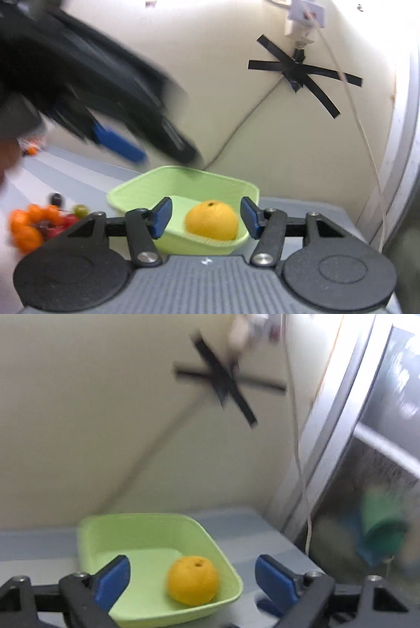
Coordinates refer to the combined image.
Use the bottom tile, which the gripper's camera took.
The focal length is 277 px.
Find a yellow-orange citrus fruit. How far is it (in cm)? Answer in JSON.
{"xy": [192, 586], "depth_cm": 29.9}
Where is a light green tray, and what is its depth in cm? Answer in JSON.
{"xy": [131, 526], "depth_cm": 37.7}
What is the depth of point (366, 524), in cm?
50.5
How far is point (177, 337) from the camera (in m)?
0.317
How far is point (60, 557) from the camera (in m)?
0.341
